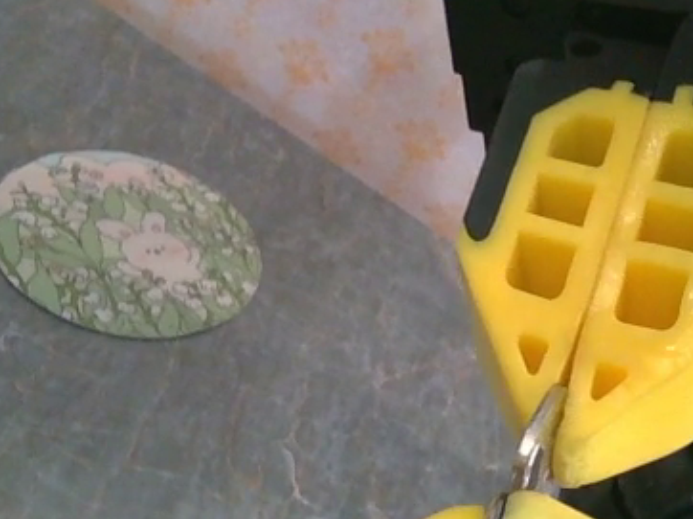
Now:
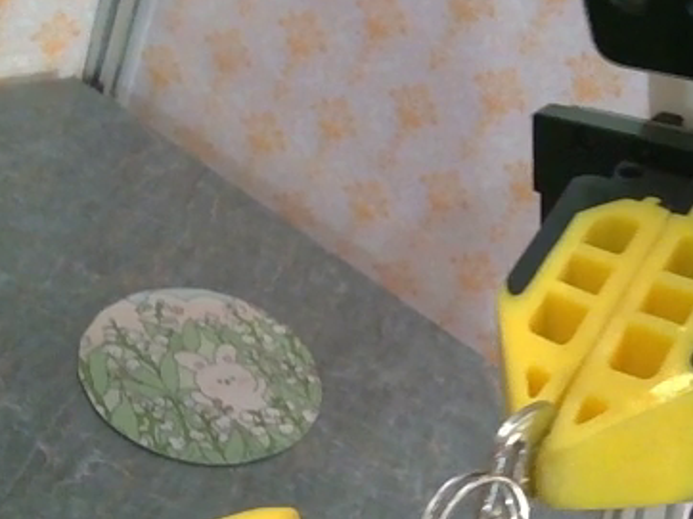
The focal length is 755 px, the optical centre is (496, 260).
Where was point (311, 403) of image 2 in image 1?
[250, 274]
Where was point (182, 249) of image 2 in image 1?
[99, 109]
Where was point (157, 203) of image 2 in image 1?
[67, 58]
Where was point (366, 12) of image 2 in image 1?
out of view
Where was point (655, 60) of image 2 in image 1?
moved
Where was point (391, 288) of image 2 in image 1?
[332, 157]
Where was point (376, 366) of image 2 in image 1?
[318, 237]
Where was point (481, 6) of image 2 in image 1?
out of view
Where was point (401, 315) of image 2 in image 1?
[343, 184]
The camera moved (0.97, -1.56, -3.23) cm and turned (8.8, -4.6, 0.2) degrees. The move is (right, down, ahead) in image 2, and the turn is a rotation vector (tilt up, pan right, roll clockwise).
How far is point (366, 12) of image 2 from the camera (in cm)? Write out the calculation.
Same point in image 1: out of view, so can't triangulate
Estimated depth ≈ 76.2 cm
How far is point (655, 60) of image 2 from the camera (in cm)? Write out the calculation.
Same point in image 1: it moved, so can't triangulate
Estimated depth ≈ 16.9 cm
